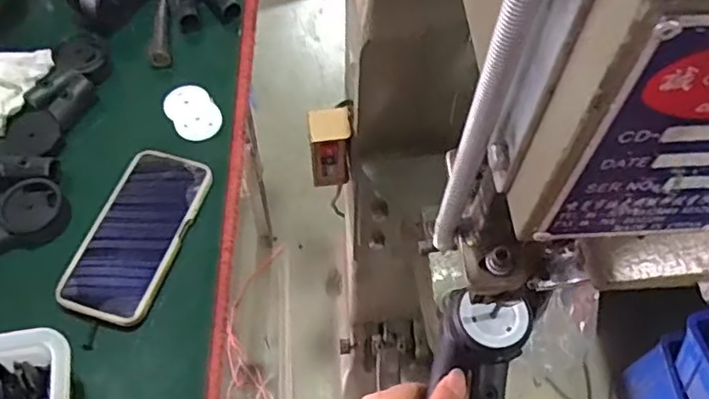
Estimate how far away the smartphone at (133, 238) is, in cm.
56.3
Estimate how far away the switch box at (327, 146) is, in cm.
77.3
